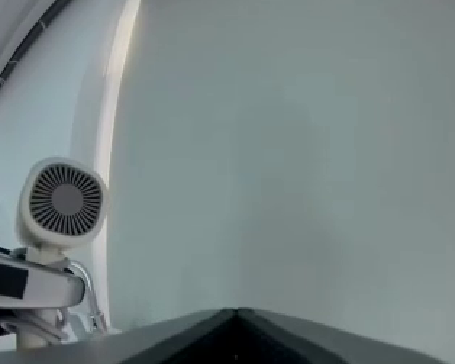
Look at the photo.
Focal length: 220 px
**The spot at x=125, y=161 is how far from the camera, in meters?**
0.753 m, roughly.

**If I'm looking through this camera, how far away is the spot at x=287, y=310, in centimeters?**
It's 46.9 cm away.

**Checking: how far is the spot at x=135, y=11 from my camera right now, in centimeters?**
The camera is 93.8 cm from the spot at x=135, y=11.

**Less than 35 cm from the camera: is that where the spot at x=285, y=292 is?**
no

